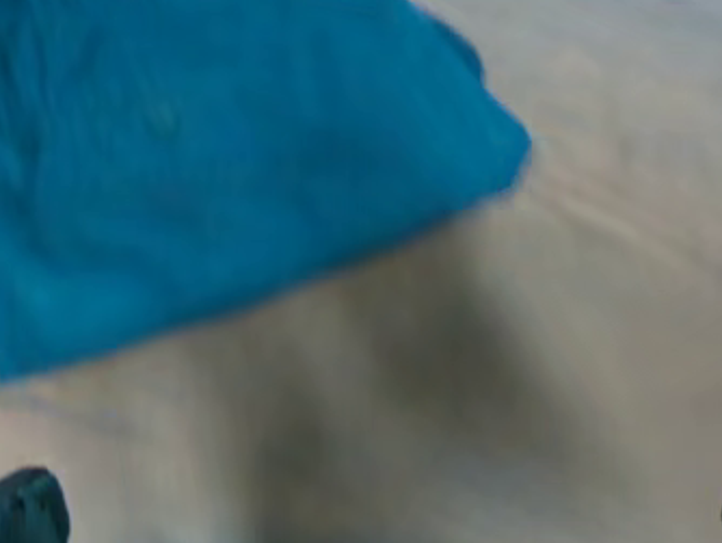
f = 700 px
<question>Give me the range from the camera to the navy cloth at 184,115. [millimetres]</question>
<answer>346 mm</answer>
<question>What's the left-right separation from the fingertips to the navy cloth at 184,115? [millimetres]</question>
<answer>left 105 mm</answer>
